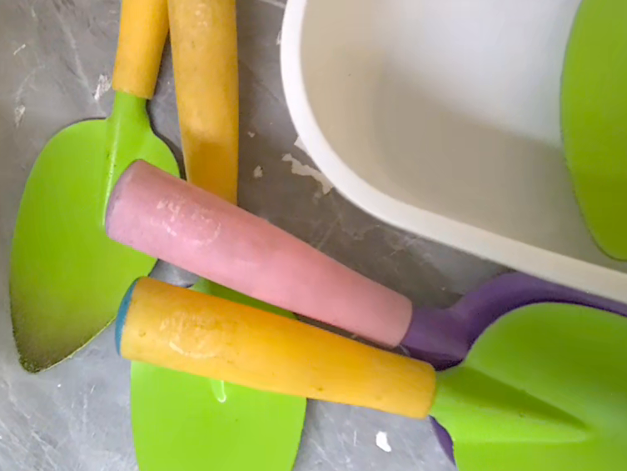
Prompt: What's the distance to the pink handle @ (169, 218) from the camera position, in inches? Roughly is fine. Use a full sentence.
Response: From the lens, the pink handle @ (169, 218) is about 7 in away.

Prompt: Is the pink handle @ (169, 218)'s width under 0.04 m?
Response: yes

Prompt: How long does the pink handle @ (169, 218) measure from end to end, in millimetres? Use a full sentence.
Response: The estimate for the length of the pink handle @ (169, 218) is 102 mm.

